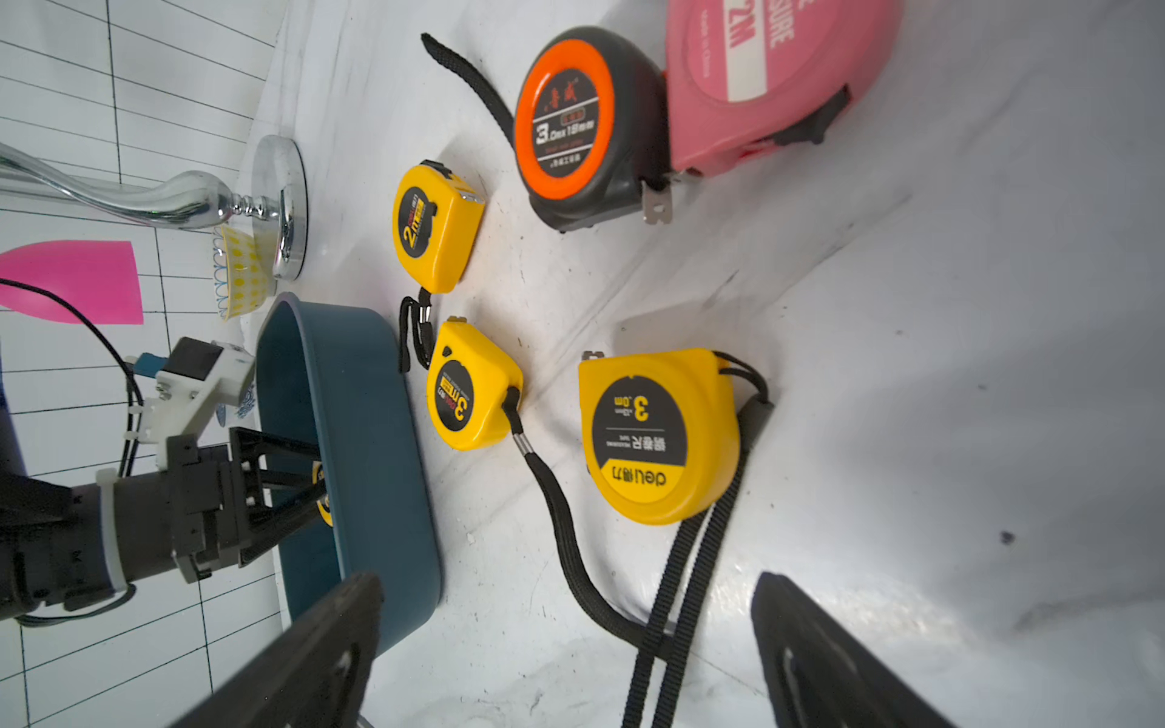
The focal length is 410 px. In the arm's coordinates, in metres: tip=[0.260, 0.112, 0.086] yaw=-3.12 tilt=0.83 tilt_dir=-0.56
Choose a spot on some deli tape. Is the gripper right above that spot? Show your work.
Deli tape: pixel (656, 434)
Spot straight below the gripper: (670, 529)
Error right in the picture ≈ -0.005 m
Error up in the picture ≈ 0.027 m
Picture right, in the arm's axes = (cos(yaw), sin(yaw)) = (cos(-3.12), sin(-3.12)) = (-1.000, -0.022)
Picture up, in the arm's axes = (-sin(yaw), cos(yaw)) = (0.022, -1.000)
Move = error right × picture right + error up × picture up = -0.005 × (-1.000, -0.022) + 0.027 × (0.022, -1.000) = (0.006, -0.027) m
New position = tip + move = (0.260, 0.112) + (0.006, -0.027) = (0.266, 0.085) m
Length of the move = √(0.006² + (-0.027)²) = 0.028 m
Lined up (within 0.02 m)? 0.028 ≥ 0.02, so no
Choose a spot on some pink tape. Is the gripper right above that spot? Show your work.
Pink tape: pixel (775, 82)
Spot straight below the gripper: (670, 529)
Error right in the picture ≈ 0.028 m
Error up in the picture ≈ 0.118 m
Picture right, in the arm's axes = (cos(yaw), sin(yaw)) = (cos(-3.12), sin(-3.12)) = (-1.000, -0.022)
Picture up, in the arm's axes = (-sin(yaw), cos(yaw)) = (0.022, -1.000)
Move = error right × picture right + error up × picture up = 0.028 × (-1.000, -0.022) + 0.118 × (0.022, -1.000) = (-0.025, -0.119) m
New position = tip + move = (0.260, 0.112) + (-0.025, -0.119) = (0.235, -0.007) m
Length of the move = √((-0.025)² + (-0.119)²) = 0.122 m
Lined up (within 0.02 m)? 0.122 ≥ 0.02, so no
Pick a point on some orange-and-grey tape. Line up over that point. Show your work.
Orange-and-grey tape: pixel (571, 126)
Spot straight below the gripper: (670, 529)
Error right in the picture ≈ -0.031 m
Error up in the picture ≈ 0.122 m
Picture right, in the arm's axes = (cos(yaw), sin(yaw)) = (cos(-3.12), sin(-3.12)) = (-1.000, -0.022)
Picture up, in the arm's axes = (-sin(yaw), cos(yaw)) = (0.022, -1.000)
Move = error right × picture right + error up × picture up = -0.031 × (-1.000, -0.022) + 0.122 × (0.022, -1.000) = (0.034, -0.121) m
New position = tip + move = (0.260, 0.112) + (0.034, -0.121) = (0.294, -0.009) m
Length of the move = √(0.034² + (-0.121)²) = 0.126 m
Lined up already (within 0.02 m)? 0.126 ≥ 0.02, so no
